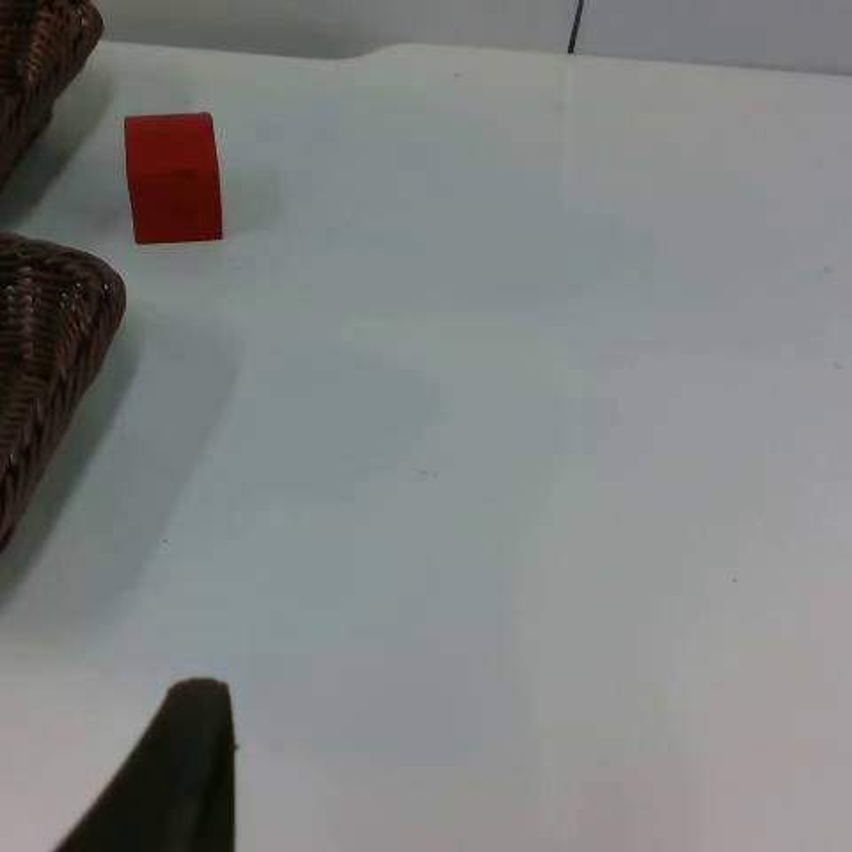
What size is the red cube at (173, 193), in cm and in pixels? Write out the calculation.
Real span ≈ 6.7 cm
Edges: (170, 113), (176, 241)
Span in the image = √((176 − 170)² + (241 − 113)²) = 128 px
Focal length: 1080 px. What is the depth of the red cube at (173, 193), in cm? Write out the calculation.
Depth = focal length × real span ÷ span in the image = 1080 × 6.7 ÷ 128 = 56.5 cm
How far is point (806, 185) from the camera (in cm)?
62.9
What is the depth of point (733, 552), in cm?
46.2
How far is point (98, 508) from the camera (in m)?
0.480
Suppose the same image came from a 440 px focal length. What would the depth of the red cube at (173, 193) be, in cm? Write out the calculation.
Depth = focal length × real span ÷ span in the image = 440 × 6.7 ÷ 128 = 23.0 cm
